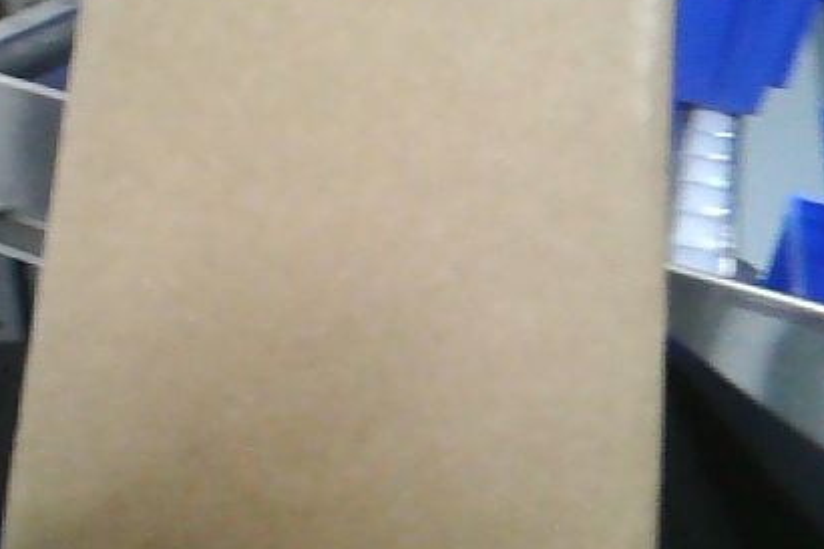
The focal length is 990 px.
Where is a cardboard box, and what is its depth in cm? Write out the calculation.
Pixel: (362, 143)
Edge pixels: (59, 150), (667, 176)
Apparent size = √((667 - 59)² + (176 - 150)²) = 609 px
Physical size ≈ 4.9 cm
Depth = focal length · physical size / apparent size = 990 · 4.9 / 609 = 8.0 cm
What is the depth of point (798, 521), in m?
0.07
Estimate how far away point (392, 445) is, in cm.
7.8
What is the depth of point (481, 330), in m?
0.08
